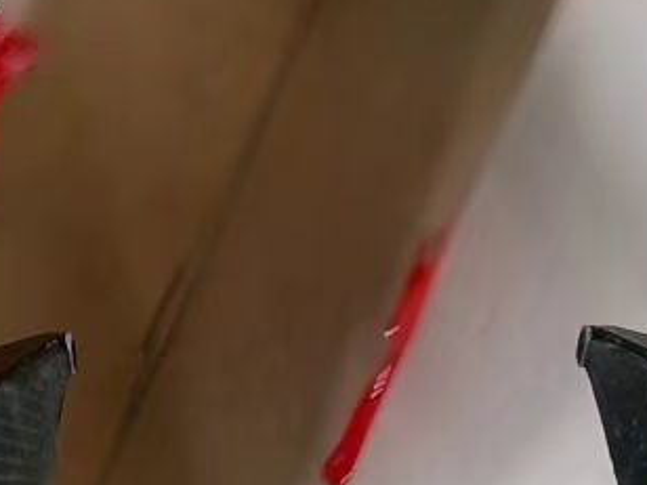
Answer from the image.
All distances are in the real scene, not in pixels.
From the spot at pixel (456, 425) to the spot at pixel (188, 471) it is 2.1 inches.
The depth of the spot at pixel (188, 471) is 6.3 inches.
Relative to the camera, the spot at pixel (456, 425) sits at a depth of 5.8 inches.
Between the spot at pixel (530, 252) and the spot at pixel (141, 420), the one that lies farther from the camera is the spot at pixel (141, 420).
The camera's distance to the spot at pixel (145, 269) comes out to 6.3 inches.
